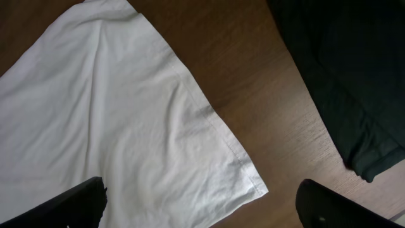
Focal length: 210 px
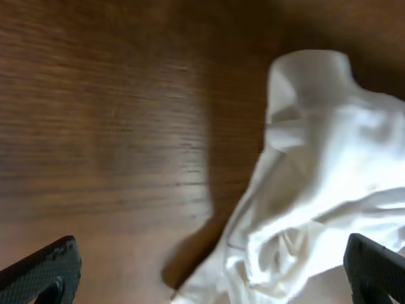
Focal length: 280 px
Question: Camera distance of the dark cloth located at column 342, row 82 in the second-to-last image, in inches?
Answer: 13.3 in

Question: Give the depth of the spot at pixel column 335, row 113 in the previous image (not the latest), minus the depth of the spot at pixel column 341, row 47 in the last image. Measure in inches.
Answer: 8.9 in

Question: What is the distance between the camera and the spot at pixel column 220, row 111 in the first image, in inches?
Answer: 14.0 in

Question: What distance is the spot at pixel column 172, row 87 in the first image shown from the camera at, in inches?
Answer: 13.7 in

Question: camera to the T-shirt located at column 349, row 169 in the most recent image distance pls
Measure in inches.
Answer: 3.8 in

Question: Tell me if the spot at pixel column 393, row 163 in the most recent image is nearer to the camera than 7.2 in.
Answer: yes

